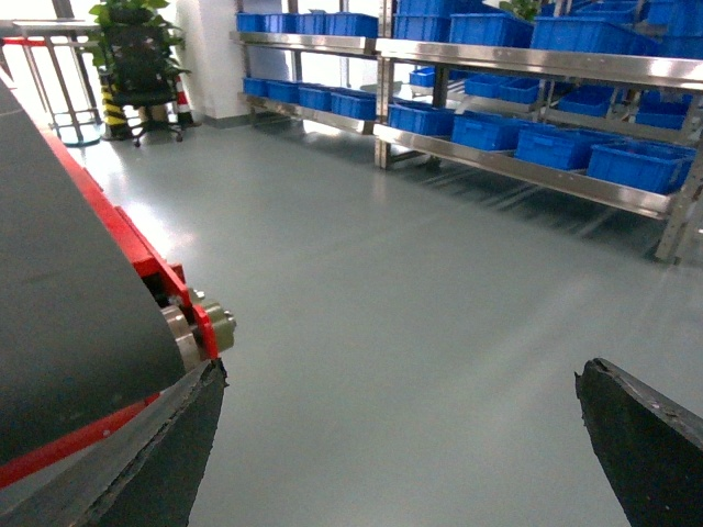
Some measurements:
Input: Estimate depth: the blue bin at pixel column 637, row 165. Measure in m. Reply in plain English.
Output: Looks like 2.046m.
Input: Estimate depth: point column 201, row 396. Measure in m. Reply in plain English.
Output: Looks like 0.085m.
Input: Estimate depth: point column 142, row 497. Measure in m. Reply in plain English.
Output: Looks like 0.068m.
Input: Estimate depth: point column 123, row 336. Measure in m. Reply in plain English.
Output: Looks like 0.460m.
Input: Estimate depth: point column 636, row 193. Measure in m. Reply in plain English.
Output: Looks like 2.063m.
